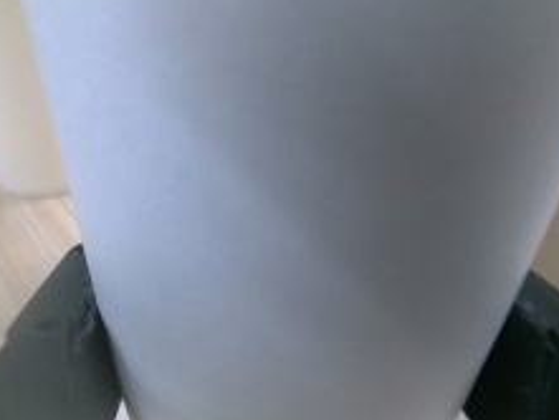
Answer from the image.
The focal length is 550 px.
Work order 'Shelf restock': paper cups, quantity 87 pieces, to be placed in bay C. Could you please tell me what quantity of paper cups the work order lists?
87 pieces

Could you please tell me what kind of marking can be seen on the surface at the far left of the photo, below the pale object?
A light wood grain

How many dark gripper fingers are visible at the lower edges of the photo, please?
There are two dark gripper fingers visible.

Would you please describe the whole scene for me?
A large, smooth, pale grey-white object that narrows towards the bottom fills most of the view, very close to the camera. Dark gripper fingers show at the lower left and lower right. Behind it on the left, a blurry cream-coloured object stands on a light wood-like surface.

If I'm looking through this camera, how far away is the point at <330, 191>, in centimetres? Number only.
5

From the camera, how far is the spot at <56, 67>, in centimetres? Number only.
5

